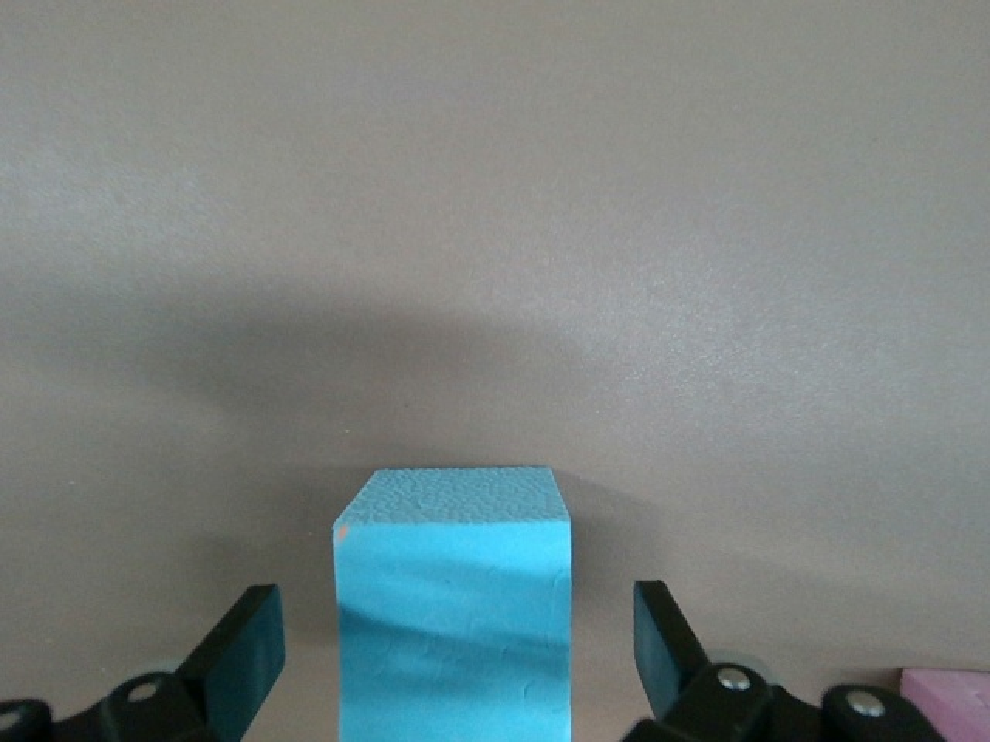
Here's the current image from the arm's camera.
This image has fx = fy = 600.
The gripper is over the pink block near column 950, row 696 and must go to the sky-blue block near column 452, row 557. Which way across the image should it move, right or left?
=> left
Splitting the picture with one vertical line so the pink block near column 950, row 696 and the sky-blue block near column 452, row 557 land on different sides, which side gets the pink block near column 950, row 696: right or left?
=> right
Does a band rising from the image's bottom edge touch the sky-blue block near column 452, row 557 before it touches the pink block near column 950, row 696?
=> no
